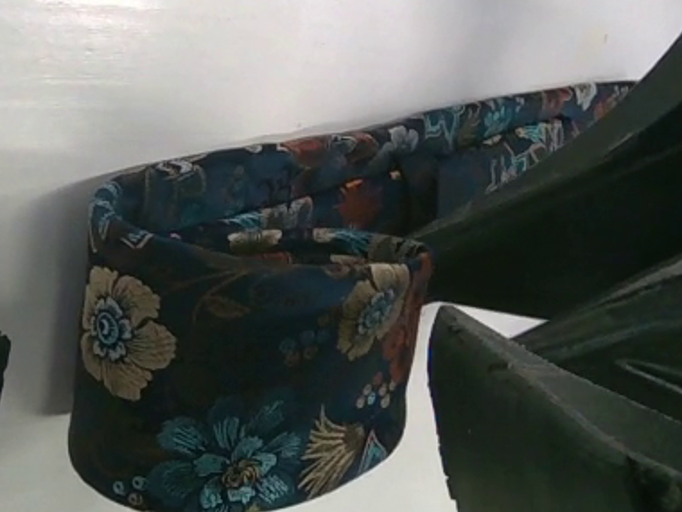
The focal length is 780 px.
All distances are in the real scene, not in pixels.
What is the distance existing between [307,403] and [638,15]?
0.342m

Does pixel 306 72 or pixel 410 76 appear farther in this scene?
pixel 410 76

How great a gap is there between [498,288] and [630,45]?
0.245 meters

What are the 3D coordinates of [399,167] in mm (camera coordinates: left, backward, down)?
(-17, -242, -27)

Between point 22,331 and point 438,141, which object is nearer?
point 22,331

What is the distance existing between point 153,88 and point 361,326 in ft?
0.231

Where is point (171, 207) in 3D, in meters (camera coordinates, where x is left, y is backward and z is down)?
(0.038, -0.170, -0.011)

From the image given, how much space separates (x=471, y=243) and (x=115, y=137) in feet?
0.331

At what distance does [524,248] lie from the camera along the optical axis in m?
0.222

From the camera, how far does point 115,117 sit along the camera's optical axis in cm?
16.2

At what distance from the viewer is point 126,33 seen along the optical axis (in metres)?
0.159

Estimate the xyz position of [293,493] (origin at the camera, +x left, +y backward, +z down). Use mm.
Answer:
(10, -154, 46)

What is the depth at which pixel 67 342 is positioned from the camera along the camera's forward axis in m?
0.165

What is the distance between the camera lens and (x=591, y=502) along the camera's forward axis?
0.272 ft

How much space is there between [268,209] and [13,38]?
78 mm

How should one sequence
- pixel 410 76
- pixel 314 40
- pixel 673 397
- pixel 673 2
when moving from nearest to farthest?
pixel 673 397 → pixel 314 40 → pixel 410 76 → pixel 673 2

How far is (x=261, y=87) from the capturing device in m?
0.198

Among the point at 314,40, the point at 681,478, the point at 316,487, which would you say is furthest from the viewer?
the point at 314,40

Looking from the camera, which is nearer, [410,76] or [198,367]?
[198,367]

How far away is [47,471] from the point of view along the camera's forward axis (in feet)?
0.554

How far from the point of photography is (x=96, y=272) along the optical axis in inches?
5.52

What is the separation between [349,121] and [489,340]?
122 millimetres

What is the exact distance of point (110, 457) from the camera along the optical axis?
0.143 m
